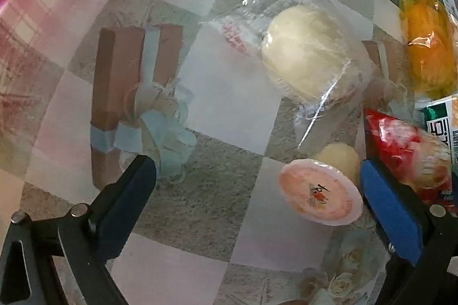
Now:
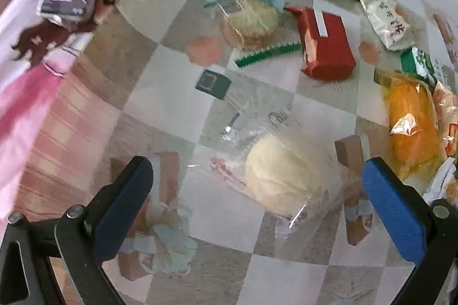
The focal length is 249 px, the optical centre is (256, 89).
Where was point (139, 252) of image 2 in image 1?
[120, 151]
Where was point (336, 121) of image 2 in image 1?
[354, 23]
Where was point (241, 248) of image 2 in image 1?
[251, 146]
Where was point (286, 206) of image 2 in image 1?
[314, 81]
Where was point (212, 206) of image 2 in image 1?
[218, 90]
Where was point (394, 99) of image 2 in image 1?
[412, 14]
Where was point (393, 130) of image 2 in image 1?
[412, 42]
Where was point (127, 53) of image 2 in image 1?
out of view
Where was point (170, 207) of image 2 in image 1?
[167, 89]
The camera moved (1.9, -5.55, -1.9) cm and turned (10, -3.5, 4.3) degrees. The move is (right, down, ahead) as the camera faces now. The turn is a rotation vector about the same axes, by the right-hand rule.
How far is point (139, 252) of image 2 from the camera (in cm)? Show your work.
In image 1: (120, 151)
Lens distortion: too large to triangulate
Depth by eye ≈ 13.1 cm
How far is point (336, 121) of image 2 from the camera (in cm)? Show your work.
In image 1: (354, 23)
Lens distortion: too large to triangulate
Depth by eye ≈ 20.8 cm
